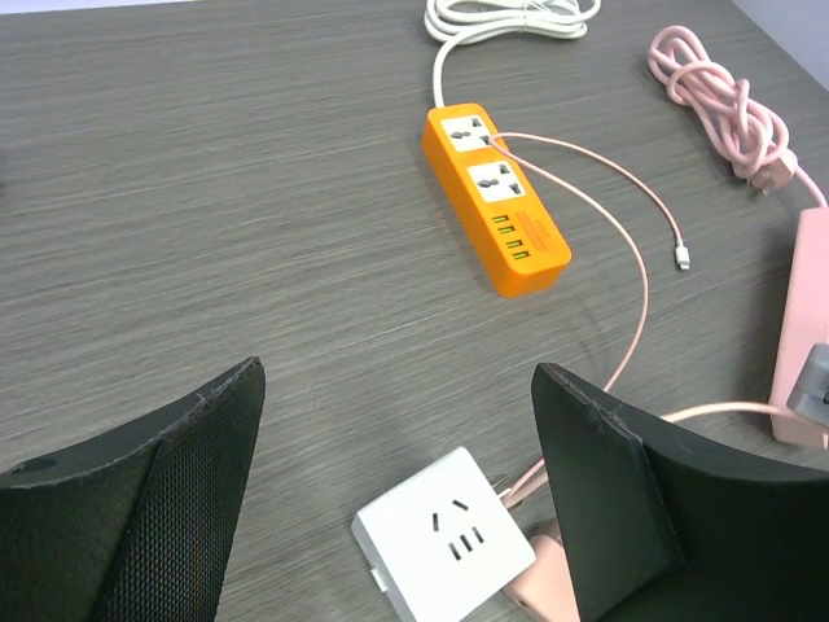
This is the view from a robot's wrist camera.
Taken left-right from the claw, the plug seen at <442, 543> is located 1.5 cm to the right.
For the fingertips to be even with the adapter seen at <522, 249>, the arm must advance 16.7 cm.
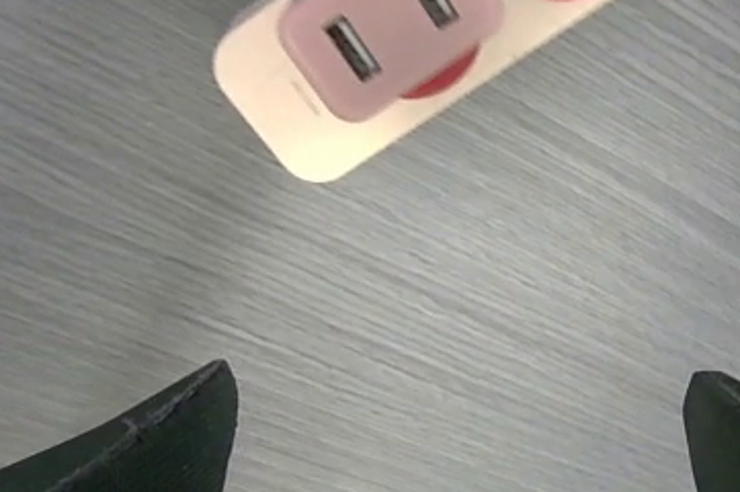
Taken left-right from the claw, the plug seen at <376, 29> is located 1.7 cm to the left.
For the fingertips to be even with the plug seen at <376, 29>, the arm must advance 5.5 cm.
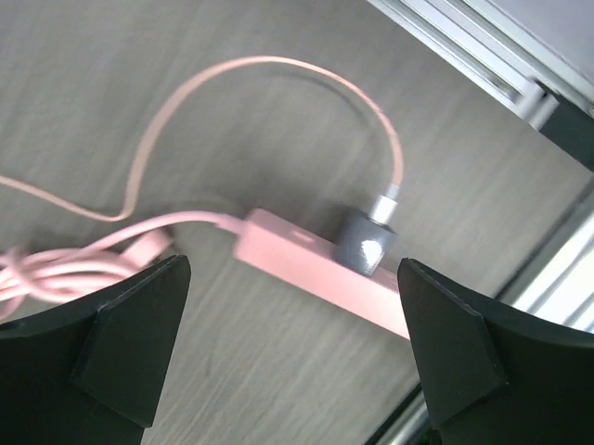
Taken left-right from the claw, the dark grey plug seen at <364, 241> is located 4.4 cm to the right.
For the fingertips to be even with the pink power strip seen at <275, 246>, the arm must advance 5.4 cm.
